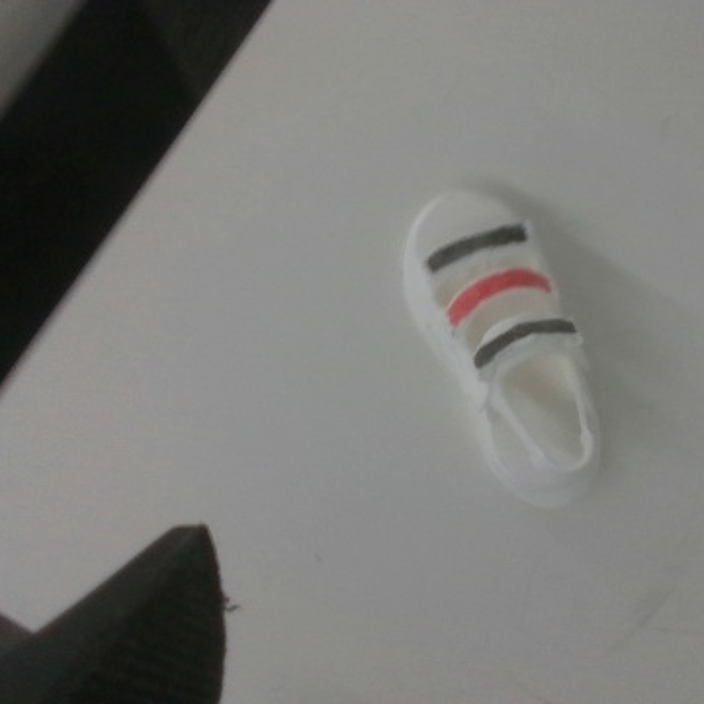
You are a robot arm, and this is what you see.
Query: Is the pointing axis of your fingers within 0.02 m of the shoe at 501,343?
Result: Nope.
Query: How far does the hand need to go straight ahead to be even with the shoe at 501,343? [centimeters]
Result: 19.4
